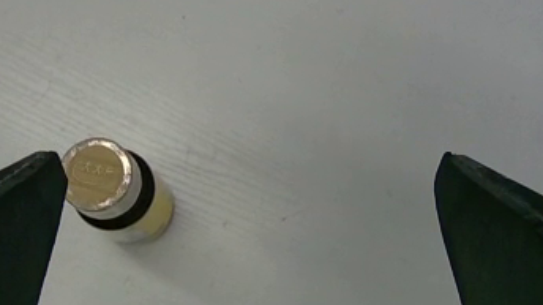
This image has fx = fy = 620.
Figure out whether the tiny yellow-labelled bottle @ (116, 192) lies left or right of the hand.

Left, as far as I can tell.

How far ahead of the fingertips, along the approach axis, is the tiny yellow-labelled bottle @ (116, 192)? I need it in cm. Roughly is fine.

4 cm ahead.

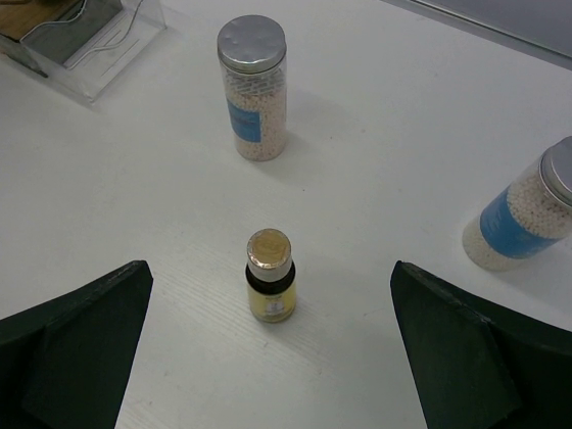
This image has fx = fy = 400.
Figure out whether the white jar @ (552, 199) lies left or right of the hand.

Right, as far as I can tell.

How far ahead of the fingertips, along the approach axis, is the white jar @ (552, 199)? I need it in cm. Roughly is fine.

11 cm ahead.

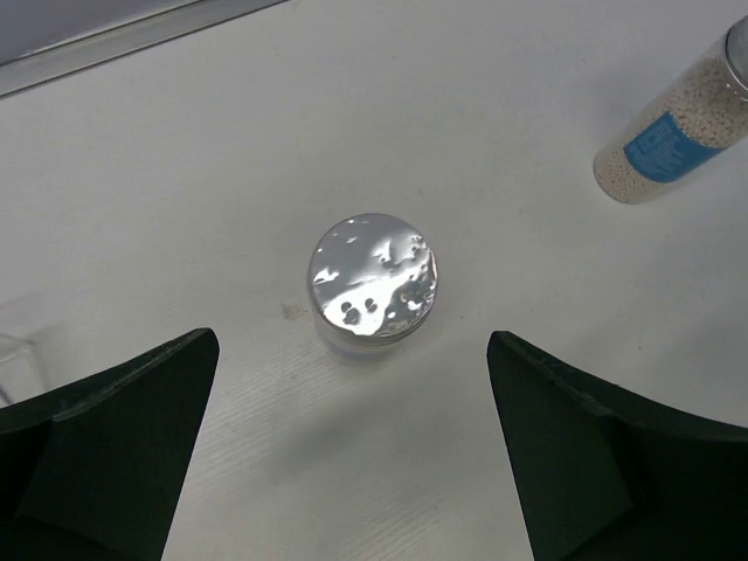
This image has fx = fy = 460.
How far ahead of the fingertips, along the approach axis, is the silver-lidded jar @ (372, 265)? I need it in cm. Roughly is fine.

5 cm ahead.

